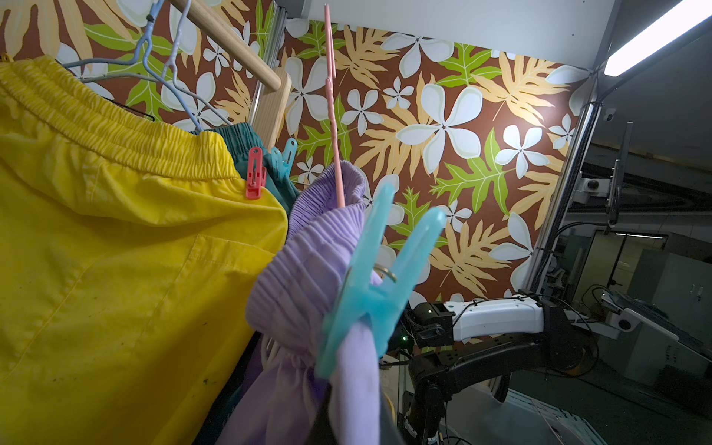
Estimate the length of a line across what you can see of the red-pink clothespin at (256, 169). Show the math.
Actual size ≈ 5.2 cm
Edge pixels: (254, 199), (259, 147)
Size in pixels = √((259 − 254)² + (199 − 147)²) = 52 px
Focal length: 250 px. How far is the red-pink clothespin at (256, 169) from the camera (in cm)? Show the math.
Distance from the camera = focal length × actual size ÷ size in pixels = 250 × 5.2 ÷ 52 = 25.0 cm
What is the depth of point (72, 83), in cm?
23.3
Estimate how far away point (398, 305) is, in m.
0.084
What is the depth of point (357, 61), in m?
0.844
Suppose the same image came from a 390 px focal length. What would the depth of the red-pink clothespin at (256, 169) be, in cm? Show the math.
Distance from the camera = focal length × actual size ÷ size in pixels = 390 × 5.2 ÷ 52 = 39.0 cm
